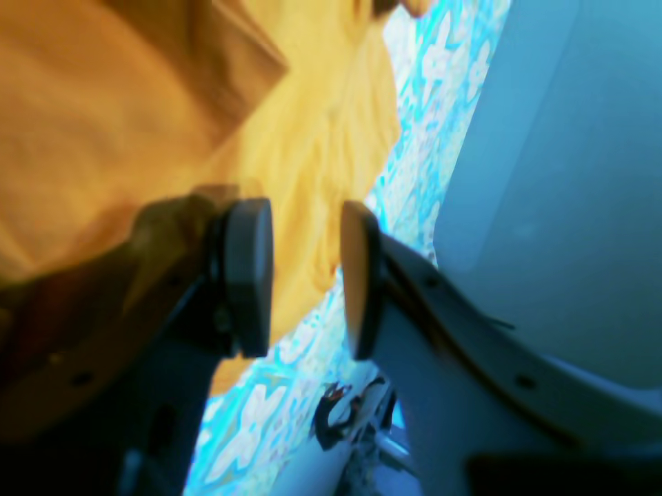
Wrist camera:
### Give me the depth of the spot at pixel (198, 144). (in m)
0.119

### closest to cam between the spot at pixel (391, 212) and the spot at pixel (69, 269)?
spot at pixel (69, 269)

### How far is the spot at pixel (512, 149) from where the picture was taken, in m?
0.652

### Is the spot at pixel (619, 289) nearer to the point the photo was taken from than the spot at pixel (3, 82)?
no

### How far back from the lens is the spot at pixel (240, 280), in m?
0.088

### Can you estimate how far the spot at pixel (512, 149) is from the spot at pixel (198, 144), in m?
0.646

